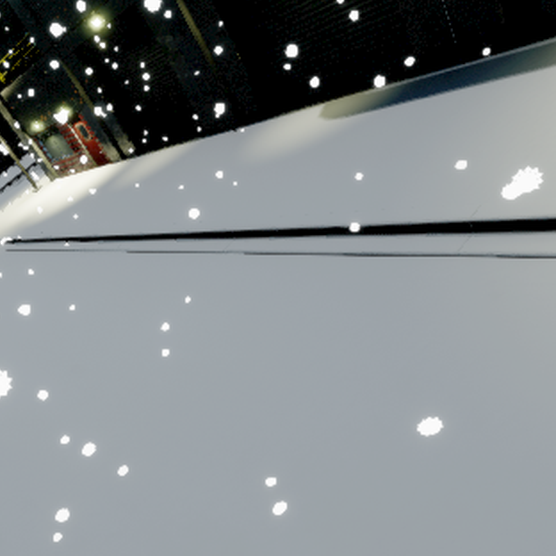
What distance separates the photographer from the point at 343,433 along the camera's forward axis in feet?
20.2

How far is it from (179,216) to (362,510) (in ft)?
33.5

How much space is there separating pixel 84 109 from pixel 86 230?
8061 mm

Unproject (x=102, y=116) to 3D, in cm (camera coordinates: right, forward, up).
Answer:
(-720, 2335, 647)

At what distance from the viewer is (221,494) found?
6.11 metres

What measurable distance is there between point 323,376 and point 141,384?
10.9 ft

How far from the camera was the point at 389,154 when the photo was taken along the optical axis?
36.2ft

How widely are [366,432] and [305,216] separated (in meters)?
5.19

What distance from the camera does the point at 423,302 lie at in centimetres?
749

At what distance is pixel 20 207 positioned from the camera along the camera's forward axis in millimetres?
29168

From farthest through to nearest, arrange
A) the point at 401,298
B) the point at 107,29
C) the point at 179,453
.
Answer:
the point at 107,29 > the point at 401,298 > the point at 179,453

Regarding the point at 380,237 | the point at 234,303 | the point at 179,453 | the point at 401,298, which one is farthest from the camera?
the point at 234,303

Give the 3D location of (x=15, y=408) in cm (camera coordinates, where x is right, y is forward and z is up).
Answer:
(-519, 1035, -256)

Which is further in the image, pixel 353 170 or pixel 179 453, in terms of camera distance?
pixel 353 170

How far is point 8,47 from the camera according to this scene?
60742mm

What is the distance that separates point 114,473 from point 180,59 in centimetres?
1441

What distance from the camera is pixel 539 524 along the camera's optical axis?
4.53 meters

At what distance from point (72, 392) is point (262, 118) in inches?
427

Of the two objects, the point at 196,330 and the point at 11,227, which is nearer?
the point at 196,330

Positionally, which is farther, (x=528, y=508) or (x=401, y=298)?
(x=401, y=298)

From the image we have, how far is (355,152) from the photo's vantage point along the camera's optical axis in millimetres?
11918

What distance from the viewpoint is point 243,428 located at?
6910 millimetres

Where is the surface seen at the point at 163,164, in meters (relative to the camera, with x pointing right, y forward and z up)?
(-3.98, 19.67, 3.77)
